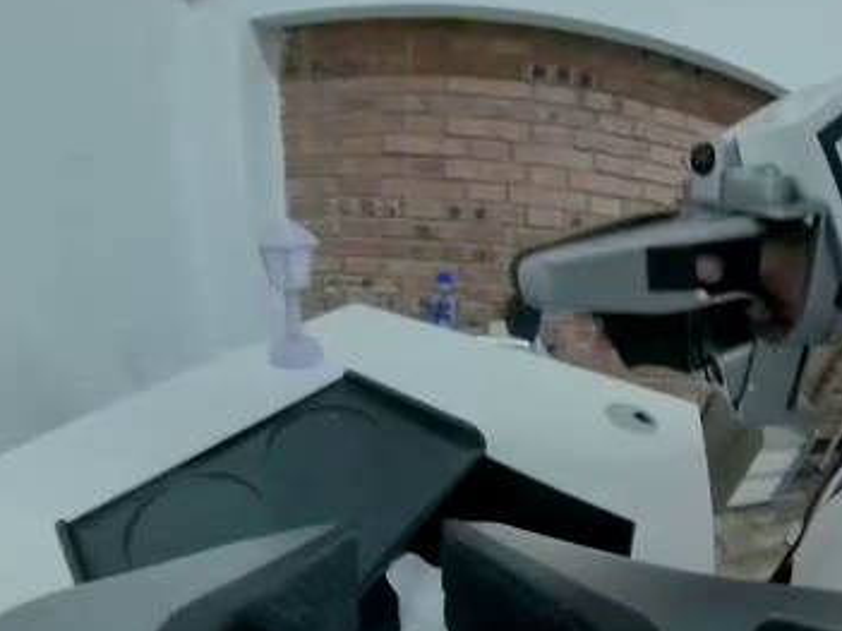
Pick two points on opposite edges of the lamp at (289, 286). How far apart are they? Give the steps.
Real size ≈ 20.9 cm
Edge pixels: (288, 221), (291, 368)
Apparent size = √((291 − 288)² + (368 − 221)²) = 147 px
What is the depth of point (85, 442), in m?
0.353
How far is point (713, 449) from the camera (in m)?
1.353
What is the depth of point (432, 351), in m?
0.608
